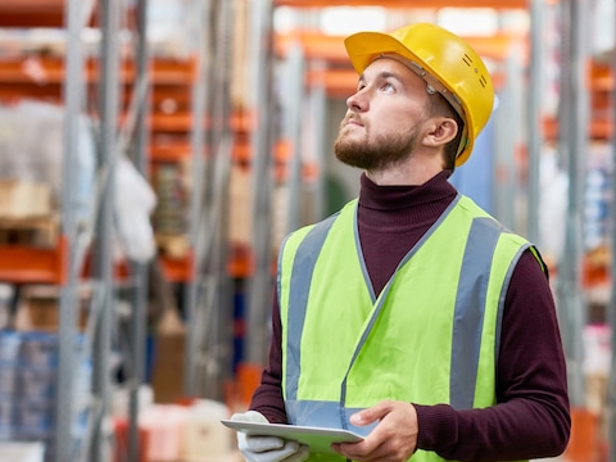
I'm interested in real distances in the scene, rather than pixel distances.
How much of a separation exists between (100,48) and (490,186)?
13.2 m

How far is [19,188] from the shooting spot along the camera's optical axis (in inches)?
247

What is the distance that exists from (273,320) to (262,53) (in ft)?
33.0

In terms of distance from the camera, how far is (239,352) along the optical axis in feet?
49.7

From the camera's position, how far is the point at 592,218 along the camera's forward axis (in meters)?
10.3

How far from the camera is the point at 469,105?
8.98 feet

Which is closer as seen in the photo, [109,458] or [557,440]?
[557,440]

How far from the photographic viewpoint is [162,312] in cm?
1038

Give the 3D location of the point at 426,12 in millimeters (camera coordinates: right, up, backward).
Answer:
(2210, 4073, -21883)

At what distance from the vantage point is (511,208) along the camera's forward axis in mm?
17578

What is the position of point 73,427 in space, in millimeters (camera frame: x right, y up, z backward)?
(-1238, -1042, -6224)

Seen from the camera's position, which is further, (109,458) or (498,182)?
(498,182)

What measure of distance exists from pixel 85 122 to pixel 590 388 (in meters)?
5.22

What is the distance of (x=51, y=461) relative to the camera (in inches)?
250

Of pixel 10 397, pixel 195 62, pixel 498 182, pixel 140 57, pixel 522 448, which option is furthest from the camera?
pixel 498 182

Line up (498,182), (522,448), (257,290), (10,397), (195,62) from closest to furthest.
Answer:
(522,448)
(10,397)
(195,62)
(257,290)
(498,182)

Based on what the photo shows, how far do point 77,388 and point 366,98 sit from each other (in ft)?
13.6

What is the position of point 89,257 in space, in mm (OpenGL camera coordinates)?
(-1305, -157, -7023)

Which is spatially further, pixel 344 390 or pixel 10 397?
pixel 10 397

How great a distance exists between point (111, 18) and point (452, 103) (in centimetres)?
454

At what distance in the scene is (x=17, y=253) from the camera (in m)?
6.16

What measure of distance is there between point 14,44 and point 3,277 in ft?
18.8

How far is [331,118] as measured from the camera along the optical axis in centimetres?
2325
